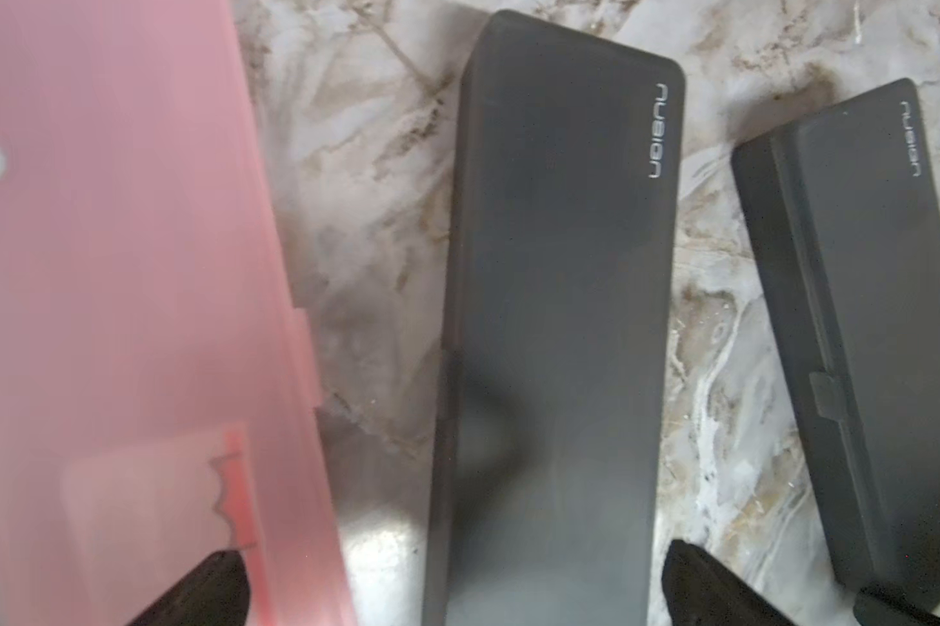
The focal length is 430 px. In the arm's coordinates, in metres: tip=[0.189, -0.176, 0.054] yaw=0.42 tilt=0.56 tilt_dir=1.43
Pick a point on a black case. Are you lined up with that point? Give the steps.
Black case: at (562, 322)
Where the gripper would land: (411, 491)
Gap right in the image: about 0.038 m
Gap up in the image: about 0.051 m
Image right, in the arm's axes = (cos(yaw), sin(yaw)) = (cos(0.42), sin(0.42)) = (0.913, 0.408)
Image up, in the arm's axes = (-sin(yaw), cos(yaw)) = (-0.408, 0.913)
Move = gap right * image right + gap up * image up = 0.038 * (0.913, 0.408) + 0.051 * (-0.408, 0.913) = (0.014, 0.062) m
New position = tip + move = (0.189, -0.176) + (0.014, 0.062) = (0.203, -0.114) m
Distance to move = sqrt(0.014^2 + 0.062^2) = 0.064 m
Lined up (within 0.02 m)? 0.064 >= 0.02, so no
